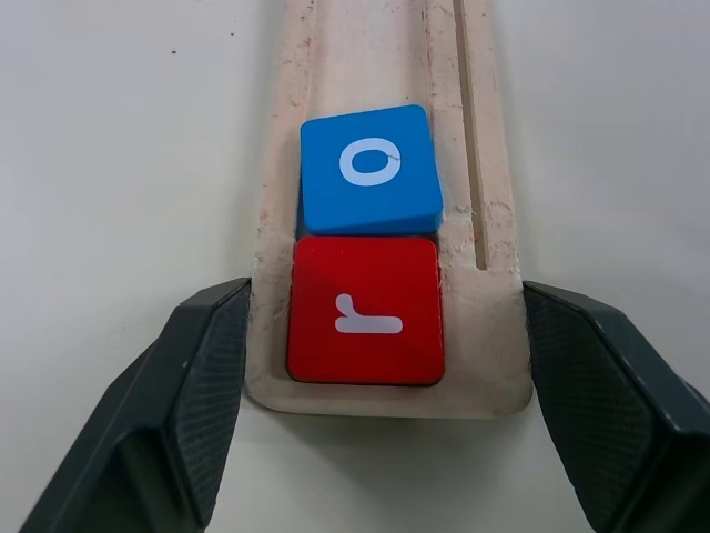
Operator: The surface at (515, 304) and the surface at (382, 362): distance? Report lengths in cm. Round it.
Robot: 3 cm
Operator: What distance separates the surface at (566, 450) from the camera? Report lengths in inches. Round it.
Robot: 3 in
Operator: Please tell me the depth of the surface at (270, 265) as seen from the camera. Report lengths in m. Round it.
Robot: 0.10 m
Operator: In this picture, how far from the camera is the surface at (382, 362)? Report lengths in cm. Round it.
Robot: 9 cm
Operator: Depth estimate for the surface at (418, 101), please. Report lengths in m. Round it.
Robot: 0.12 m
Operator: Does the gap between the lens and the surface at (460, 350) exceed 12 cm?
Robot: nope
